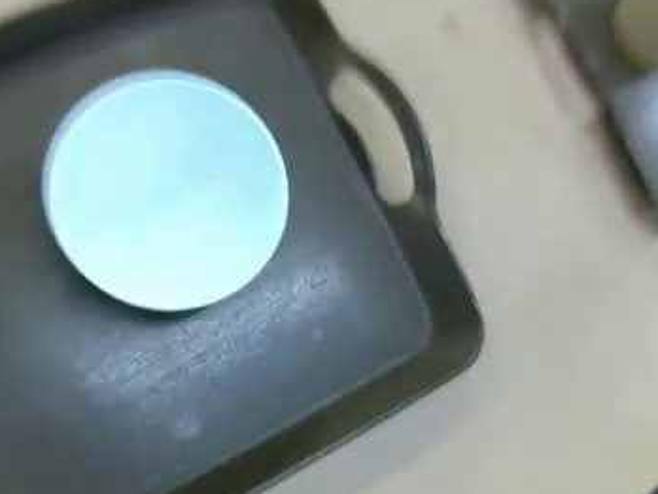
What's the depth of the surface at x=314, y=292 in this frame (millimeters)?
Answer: 380
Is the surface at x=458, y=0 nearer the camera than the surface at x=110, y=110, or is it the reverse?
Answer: surface at x=110, y=110
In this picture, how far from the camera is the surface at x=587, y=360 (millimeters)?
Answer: 439
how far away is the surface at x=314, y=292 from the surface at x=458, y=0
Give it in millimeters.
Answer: 238
